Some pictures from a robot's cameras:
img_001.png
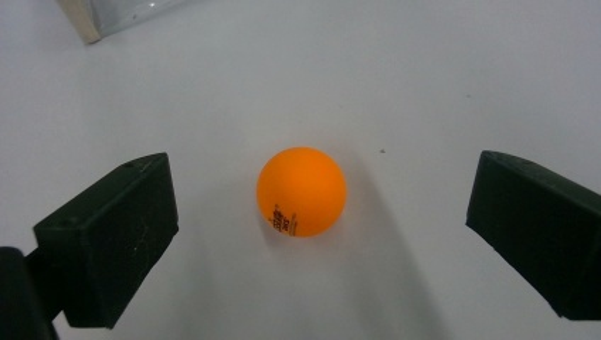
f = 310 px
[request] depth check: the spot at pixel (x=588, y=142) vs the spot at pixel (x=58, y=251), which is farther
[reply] The spot at pixel (x=588, y=142).
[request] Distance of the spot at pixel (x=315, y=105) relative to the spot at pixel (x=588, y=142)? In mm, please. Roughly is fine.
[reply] Around 145mm.
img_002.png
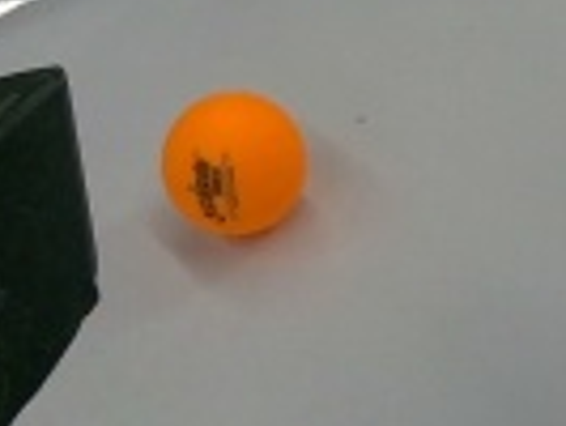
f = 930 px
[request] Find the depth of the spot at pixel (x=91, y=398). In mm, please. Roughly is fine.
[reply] Around 249mm.
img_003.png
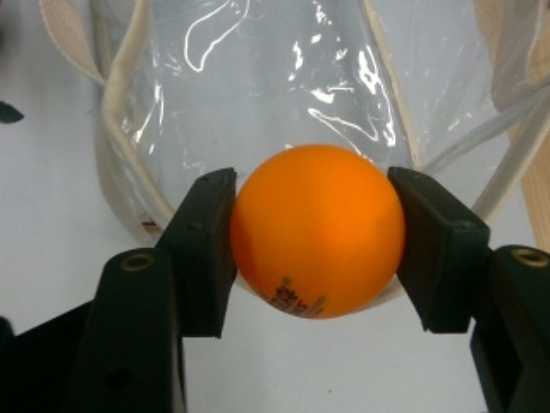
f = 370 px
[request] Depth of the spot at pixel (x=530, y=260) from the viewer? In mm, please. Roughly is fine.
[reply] Around 72mm.
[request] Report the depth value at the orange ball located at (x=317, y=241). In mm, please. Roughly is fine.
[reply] Around 82mm.
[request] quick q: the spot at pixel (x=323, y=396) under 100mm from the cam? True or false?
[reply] False.
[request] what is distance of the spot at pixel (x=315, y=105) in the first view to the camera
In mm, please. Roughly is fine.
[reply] Around 175mm.
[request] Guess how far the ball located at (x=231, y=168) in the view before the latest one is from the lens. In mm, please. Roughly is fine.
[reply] Around 250mm.
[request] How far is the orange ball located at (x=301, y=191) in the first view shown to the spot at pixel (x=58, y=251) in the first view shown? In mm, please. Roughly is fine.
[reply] Around 79mm.
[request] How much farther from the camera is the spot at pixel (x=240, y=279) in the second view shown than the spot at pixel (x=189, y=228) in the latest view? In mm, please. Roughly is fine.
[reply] 188mm.
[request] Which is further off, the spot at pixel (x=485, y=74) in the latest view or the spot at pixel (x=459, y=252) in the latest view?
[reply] The spot at pixel (x=485, y=74) in the latest view.
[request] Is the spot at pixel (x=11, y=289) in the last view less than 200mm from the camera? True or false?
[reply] False.
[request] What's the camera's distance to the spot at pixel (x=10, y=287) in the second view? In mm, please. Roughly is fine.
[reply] Around 84mm.
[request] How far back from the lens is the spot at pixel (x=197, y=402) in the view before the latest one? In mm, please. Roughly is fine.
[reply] Around 242mm.
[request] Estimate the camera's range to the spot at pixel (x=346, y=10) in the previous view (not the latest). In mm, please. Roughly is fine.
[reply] Around 349mm.
